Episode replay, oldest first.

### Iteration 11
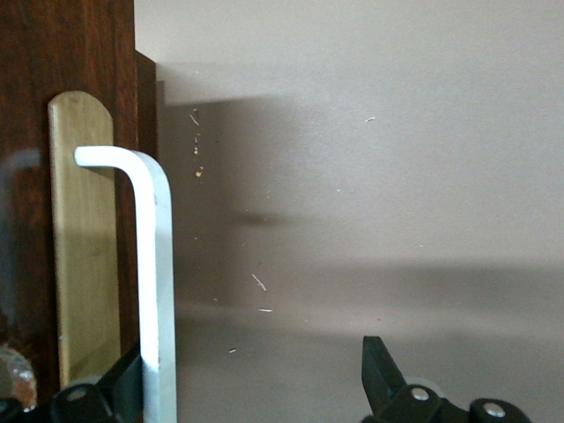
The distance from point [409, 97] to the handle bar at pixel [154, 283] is 206 millimeters.
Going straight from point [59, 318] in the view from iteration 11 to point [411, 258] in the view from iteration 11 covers 211 millimeters.
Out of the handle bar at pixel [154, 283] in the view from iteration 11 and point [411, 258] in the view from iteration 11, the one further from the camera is point [411, 258] in the view from iteration 11.

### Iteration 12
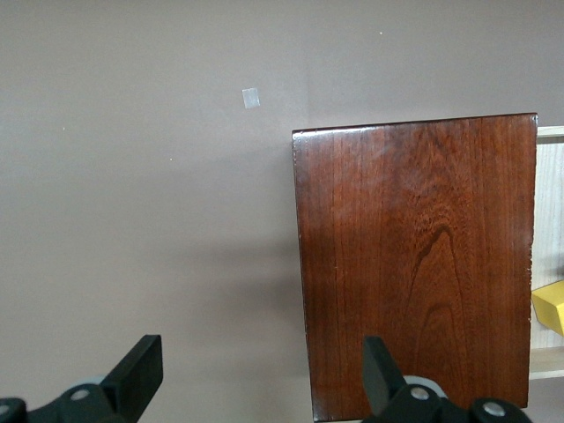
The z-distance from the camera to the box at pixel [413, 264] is 375 millimeters.

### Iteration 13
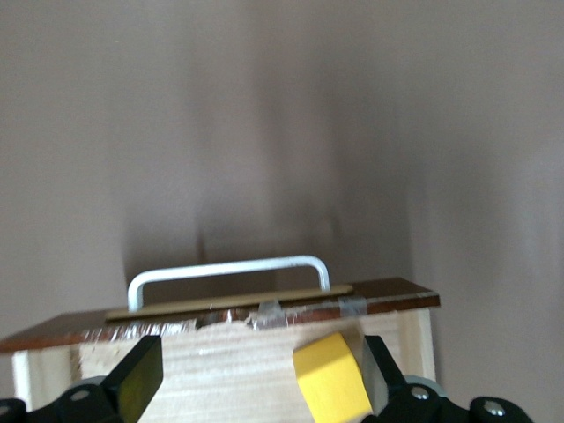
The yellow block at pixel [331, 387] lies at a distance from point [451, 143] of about 327 millimeters.
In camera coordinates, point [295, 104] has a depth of 416 millimeters.
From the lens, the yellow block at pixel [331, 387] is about 276 millimeters away.
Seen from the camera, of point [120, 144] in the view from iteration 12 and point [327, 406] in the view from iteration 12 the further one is point [120, 144] in the view from iteration 12.

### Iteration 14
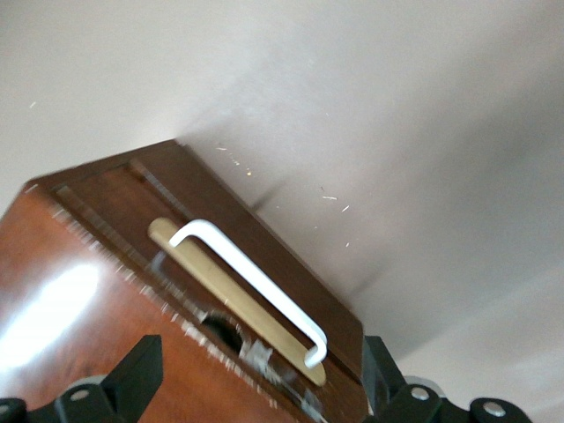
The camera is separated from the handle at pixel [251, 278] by 280 millimeters.
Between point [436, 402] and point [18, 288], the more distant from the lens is point [18, 288].
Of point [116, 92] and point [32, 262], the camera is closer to point [32, 262].
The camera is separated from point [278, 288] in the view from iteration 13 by 427 millimeters.
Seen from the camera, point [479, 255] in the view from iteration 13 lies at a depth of 439 millimeters.
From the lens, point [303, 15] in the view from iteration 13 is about 411 millimeters away.
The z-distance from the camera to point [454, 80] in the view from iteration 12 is 545 millimeters.
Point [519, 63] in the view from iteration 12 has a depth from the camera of 541 millimeters.
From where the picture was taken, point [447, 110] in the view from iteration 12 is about 552 millimeters away.
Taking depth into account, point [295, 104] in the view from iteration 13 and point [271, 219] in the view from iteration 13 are 144 millimeters apart.
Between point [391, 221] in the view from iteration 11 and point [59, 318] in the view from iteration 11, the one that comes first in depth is point [59, 318] in the view from iteration 11.
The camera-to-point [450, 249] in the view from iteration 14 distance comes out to 407 millimeters.
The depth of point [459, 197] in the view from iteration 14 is 385 millimeters.
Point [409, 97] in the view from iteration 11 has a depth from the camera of 238 millimeters.
